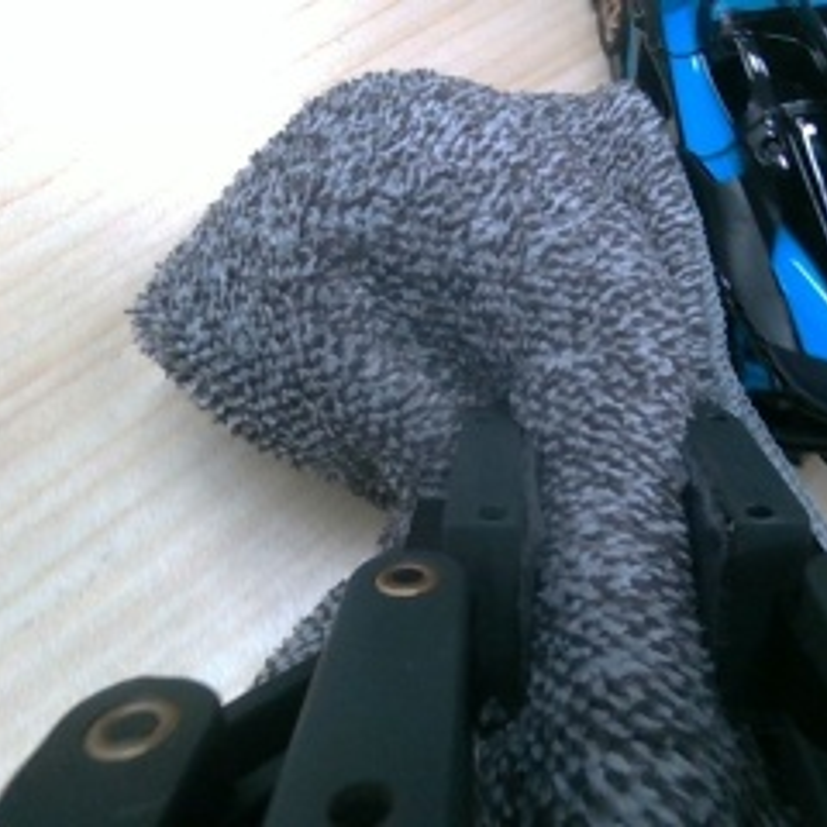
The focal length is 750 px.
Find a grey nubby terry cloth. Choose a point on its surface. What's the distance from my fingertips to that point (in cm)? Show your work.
Where the fingertips would meet: pixel (587, 463), depth ≈ 11.4 cm
Grey nubby terry cloth: pixel (484, 329), depth ≈ 8.7 cm
Forward = object depth - fingertip depth = 8.7 - 11.4 = -2.7 cm
Right of the fingertips ≈ -1.4 cm
Down from the fingertips ≈ -1.7 cm
Distance = √(forward² + right² + down²) = √((-2.7)² + (-1.4)² + (-1.7)²) = 3.5 cm
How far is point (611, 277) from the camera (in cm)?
8.6
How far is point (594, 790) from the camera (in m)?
0.062
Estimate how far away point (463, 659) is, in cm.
5.8
